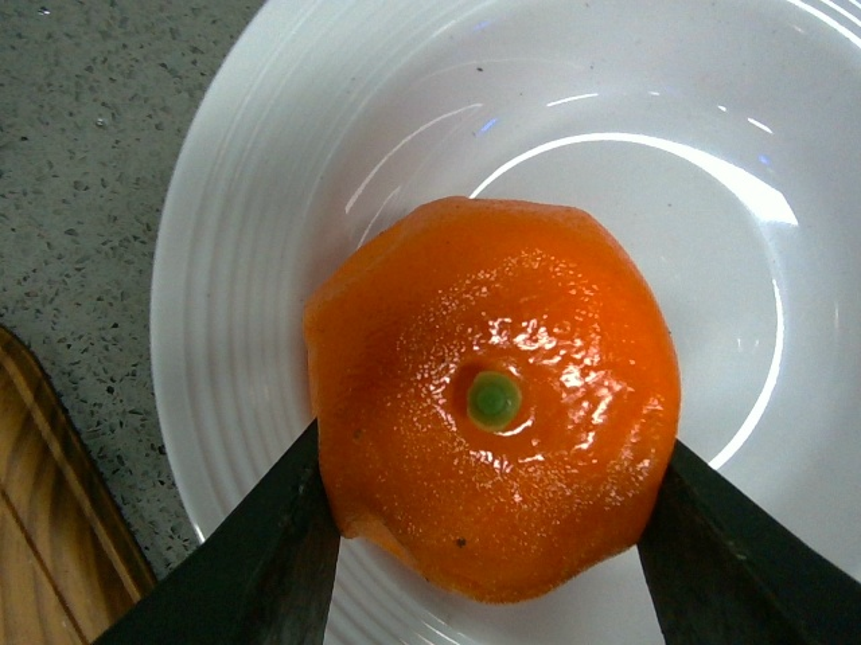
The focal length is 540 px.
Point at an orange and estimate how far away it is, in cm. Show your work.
Pixel: (494, 370)
Endpoints: (470, 200), (523, 598)
Size in pixels = √((523 − 470)² + (598 − 200)²) = 402 px
True size ≈ 6.2 cm
Distance from the camera = focal length × true size ÷ size in pixels = 540 × 6.2 ÷ 402 = 8.3 cm
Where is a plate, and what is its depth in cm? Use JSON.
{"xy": [697, 124], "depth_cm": 13.7}
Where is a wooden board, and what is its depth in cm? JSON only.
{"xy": [76, 570], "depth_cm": 13.3}
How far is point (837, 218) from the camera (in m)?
0.139
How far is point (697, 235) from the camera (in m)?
0.141
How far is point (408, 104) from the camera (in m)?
0.120
